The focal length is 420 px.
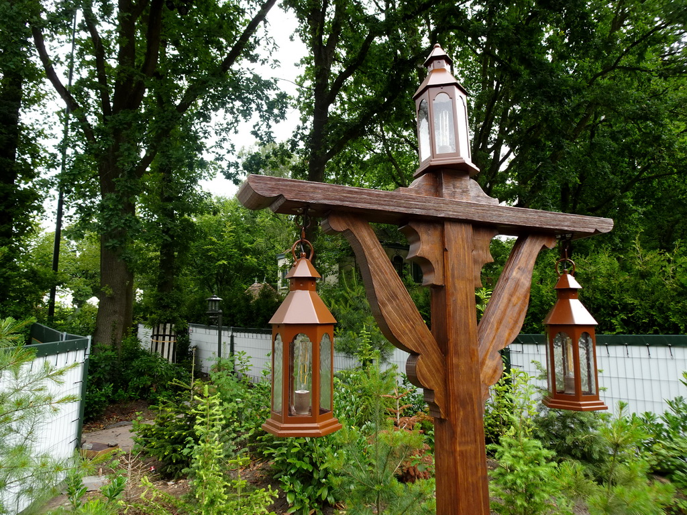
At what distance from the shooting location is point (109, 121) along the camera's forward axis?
28.6ft

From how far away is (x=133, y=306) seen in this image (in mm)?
14977

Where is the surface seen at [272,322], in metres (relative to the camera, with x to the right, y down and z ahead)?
(-0.32, 0.29, 1.86)

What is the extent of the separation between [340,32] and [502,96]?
15.8 ft

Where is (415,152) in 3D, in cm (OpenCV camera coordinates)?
(250, -363, 1440)

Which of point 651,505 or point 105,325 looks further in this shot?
point 105,325

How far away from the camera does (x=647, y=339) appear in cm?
511

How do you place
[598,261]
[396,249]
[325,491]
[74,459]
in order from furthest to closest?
[396,249], [598,261], [325,491], [74,459]

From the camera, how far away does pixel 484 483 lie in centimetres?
205

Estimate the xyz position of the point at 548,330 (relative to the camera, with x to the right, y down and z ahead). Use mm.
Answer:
(1300, 466, 2639)

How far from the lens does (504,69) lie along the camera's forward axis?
391 inches

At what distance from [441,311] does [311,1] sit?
31.1 ft

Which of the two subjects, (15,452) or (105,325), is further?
(105,325)

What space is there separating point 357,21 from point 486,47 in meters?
3.21

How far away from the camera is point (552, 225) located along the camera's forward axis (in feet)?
7.82

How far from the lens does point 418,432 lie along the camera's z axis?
2.77m

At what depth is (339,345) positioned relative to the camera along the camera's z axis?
21.7 ft

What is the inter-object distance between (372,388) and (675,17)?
9.33 m

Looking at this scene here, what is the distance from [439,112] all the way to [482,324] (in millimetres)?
1183

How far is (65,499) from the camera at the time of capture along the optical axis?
3.33 metres

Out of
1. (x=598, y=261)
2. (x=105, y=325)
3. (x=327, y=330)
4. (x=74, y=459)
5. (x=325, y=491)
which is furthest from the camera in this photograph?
(x=105, y=325)

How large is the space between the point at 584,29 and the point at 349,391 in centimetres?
876

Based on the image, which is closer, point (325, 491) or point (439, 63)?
point (439, 63)
